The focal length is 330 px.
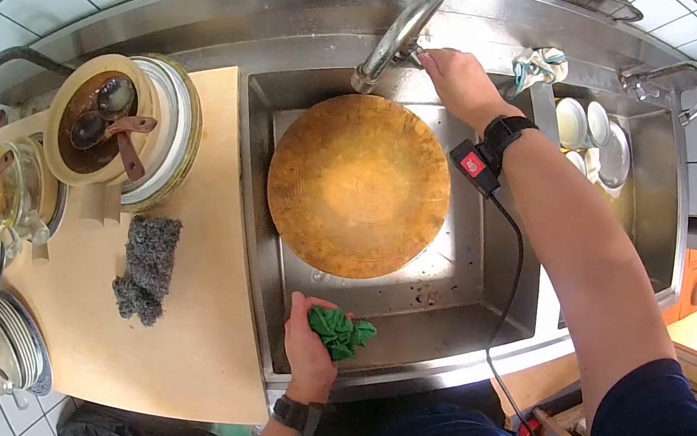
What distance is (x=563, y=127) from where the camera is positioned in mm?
603

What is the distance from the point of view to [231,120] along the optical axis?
45.6cm

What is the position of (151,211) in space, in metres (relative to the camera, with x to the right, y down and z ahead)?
(-0.298, -0.009, 0.439)

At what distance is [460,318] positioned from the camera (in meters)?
0.756

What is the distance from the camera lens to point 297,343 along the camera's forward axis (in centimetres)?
39.5

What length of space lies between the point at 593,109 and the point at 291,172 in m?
0.737

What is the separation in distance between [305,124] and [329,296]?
15.22 inches

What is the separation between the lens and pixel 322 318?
0.410 m

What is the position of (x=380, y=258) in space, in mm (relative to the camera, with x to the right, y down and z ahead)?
(63, 80, 654)

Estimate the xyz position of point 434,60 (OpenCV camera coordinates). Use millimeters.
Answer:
(114, -208, 393)

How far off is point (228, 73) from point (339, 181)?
0.293 m

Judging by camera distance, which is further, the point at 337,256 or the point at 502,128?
the point at 337,256

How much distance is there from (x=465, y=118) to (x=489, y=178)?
0.083 meters

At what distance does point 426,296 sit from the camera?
75.9 cm

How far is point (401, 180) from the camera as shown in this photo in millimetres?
650

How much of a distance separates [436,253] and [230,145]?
1.744 feet

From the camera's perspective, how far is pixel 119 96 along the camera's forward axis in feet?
1.143

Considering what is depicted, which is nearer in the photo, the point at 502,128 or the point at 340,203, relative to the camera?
the point at 502,128

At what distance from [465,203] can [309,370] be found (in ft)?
1.837

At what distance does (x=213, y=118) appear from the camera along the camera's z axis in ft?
1.477
